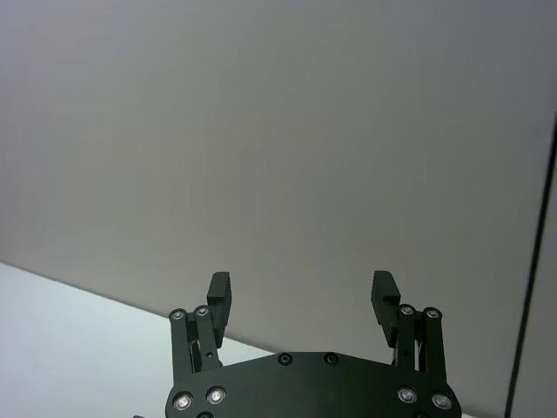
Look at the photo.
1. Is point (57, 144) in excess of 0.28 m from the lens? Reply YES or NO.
YES
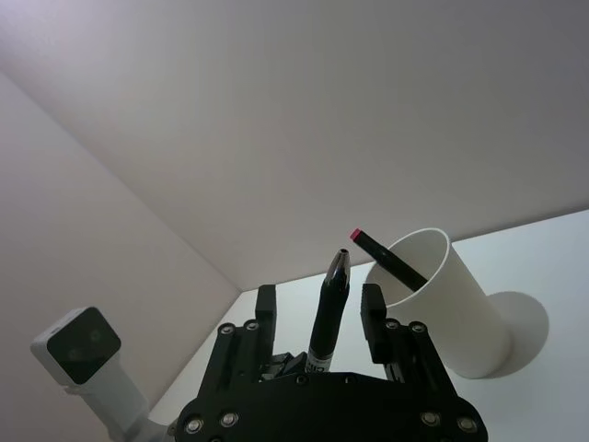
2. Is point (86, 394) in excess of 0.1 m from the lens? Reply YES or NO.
YES
